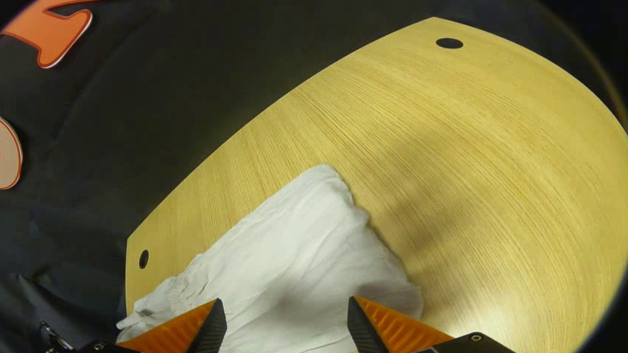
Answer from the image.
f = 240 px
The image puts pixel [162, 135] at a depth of 39.6 cm.
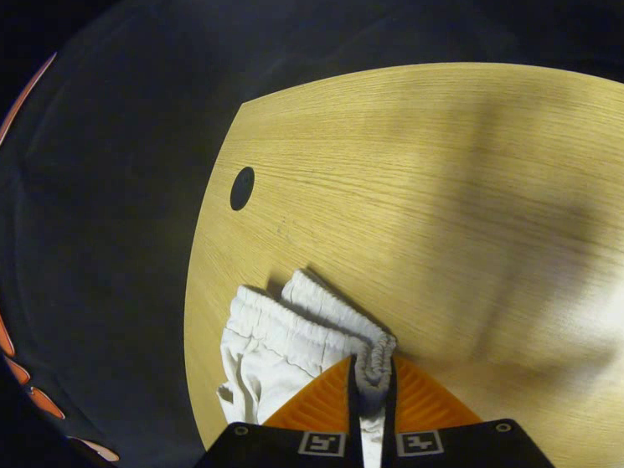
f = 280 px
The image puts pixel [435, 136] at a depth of 14.1 cm.
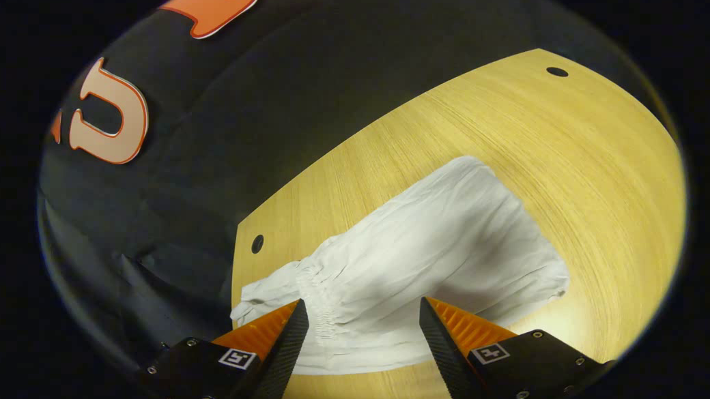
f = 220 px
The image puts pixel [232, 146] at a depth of 40.5 cm.
